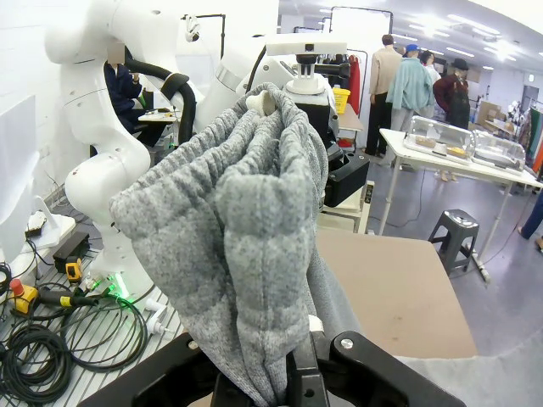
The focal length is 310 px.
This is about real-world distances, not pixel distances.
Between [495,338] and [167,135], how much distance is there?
325.1 centimetres

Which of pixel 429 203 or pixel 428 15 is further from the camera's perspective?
pixel 428 15

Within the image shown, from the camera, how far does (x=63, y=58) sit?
480 mm

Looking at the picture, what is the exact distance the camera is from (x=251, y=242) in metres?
0.069

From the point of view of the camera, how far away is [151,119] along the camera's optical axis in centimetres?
222.4

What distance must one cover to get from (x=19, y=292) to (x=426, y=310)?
3.406 feet

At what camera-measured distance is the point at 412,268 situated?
724mm

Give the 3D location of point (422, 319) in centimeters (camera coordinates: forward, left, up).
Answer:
(57.1, -32.0, -22.7)

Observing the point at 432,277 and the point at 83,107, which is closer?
the point at 83,107

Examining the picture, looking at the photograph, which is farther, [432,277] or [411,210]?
[411,210]

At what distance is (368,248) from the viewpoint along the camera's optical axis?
79.6 cm

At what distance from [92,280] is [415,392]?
0.867 metres

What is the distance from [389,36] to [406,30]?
1.232 metres

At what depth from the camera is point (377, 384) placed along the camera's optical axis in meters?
0.080

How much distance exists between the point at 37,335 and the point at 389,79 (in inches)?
167.56

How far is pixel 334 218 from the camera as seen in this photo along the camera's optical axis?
89.49 inches

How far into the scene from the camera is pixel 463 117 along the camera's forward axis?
3051 mm

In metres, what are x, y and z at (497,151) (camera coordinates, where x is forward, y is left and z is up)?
(1.576, -1.452, 0.392)

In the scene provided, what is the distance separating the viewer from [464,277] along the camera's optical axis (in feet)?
6.494

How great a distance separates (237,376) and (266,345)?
1.6cm

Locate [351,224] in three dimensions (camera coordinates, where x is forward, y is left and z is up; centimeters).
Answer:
(222.7, -59.0, -8.9)

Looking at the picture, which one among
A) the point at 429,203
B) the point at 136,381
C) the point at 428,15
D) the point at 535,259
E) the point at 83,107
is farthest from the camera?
the point at 428,15

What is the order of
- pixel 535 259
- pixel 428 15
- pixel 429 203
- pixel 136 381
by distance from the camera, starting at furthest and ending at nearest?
pixel 428 15, pixel 429 203, pixel 535 259, pixel 136 381
